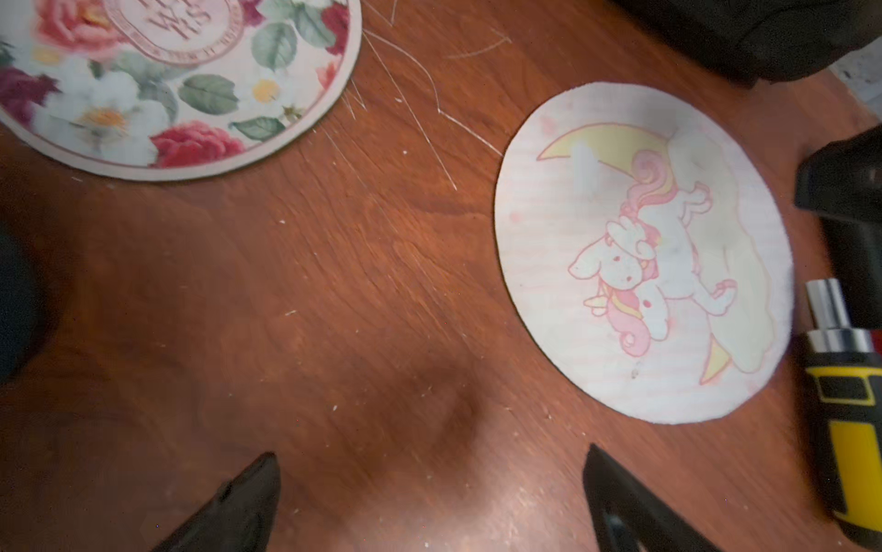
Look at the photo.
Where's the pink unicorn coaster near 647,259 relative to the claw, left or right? Right
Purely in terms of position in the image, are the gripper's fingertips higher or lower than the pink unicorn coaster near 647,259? Lower
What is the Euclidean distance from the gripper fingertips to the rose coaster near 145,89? Approx. 207 millimeters
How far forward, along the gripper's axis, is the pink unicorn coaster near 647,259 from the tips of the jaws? Approx. 93 millimeters
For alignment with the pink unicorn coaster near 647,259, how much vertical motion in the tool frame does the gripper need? 22 millimeters up
